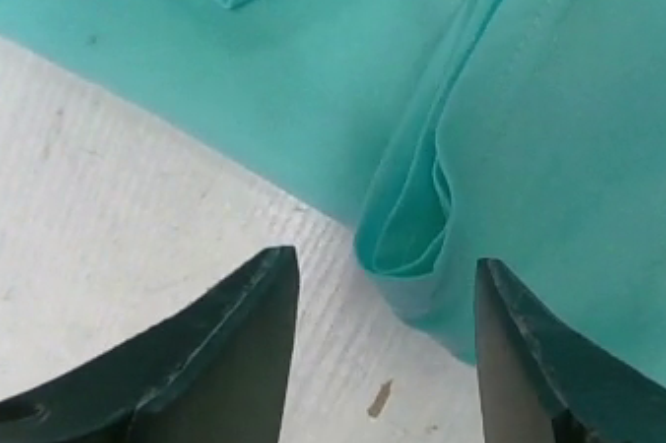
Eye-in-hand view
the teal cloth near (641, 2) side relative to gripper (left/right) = right
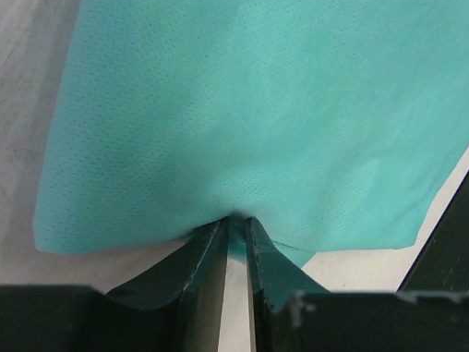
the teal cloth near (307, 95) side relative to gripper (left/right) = right
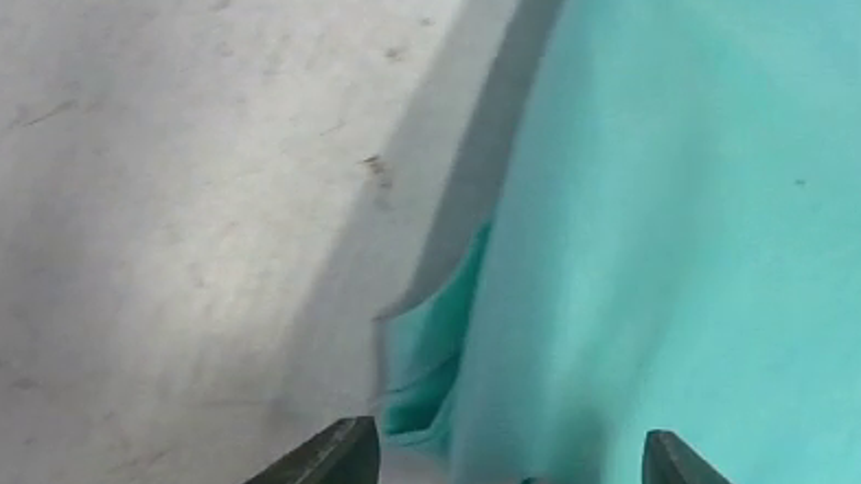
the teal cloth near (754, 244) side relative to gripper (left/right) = right
